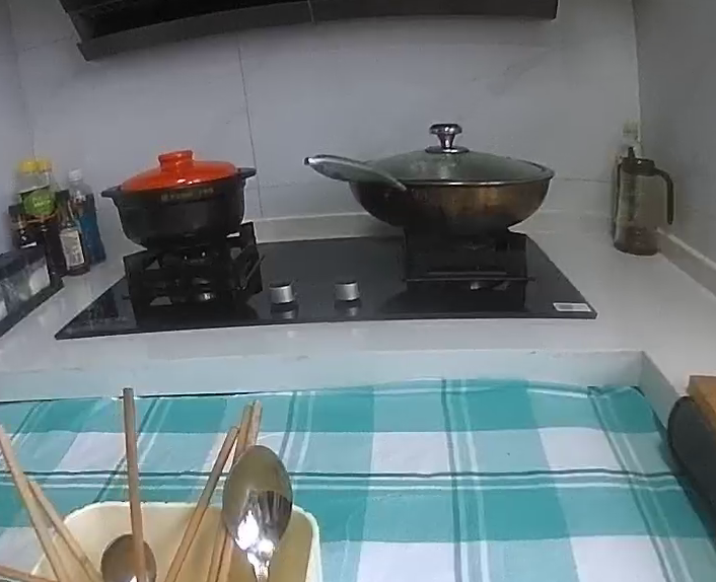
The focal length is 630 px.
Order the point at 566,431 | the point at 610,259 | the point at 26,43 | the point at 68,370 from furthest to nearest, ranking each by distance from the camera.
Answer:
the point at 26,43, the point at 610,259, the point at 68,370, the point at 566,431

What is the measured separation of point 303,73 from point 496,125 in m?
0.378

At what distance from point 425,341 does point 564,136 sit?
2.199 feet

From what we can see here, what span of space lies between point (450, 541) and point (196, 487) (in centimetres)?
25.0

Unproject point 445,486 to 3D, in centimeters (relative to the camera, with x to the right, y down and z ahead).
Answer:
(8.4, 17.5, 55.0)

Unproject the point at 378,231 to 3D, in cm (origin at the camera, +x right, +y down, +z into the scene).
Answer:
(4.2, -11.7, 122.0)

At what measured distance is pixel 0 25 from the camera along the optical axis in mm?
1067

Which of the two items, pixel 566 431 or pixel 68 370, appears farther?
pixel 68 370

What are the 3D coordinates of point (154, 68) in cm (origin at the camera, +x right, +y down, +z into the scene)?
(-38.3, -46.7, 116.1)

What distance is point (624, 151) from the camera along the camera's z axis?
3.798ft

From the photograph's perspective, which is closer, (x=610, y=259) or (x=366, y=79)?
(x=610, y=259)

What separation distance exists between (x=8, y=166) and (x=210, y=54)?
0.457m

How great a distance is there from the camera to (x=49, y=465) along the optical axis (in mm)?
605

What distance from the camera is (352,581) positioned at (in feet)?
1.440

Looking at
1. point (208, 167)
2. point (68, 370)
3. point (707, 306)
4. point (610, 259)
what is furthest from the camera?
point (610, 259)

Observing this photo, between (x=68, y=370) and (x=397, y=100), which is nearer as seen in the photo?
(x=68, y=370)

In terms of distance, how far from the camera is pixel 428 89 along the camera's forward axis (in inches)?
45.85

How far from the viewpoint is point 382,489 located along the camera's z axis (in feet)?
1.802

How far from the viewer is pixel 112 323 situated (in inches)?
33.20

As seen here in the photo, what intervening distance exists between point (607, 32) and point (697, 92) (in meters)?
0.283

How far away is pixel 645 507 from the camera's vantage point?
0.505 m

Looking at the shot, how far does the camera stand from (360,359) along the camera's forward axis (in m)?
0.717

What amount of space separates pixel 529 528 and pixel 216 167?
2.345ft
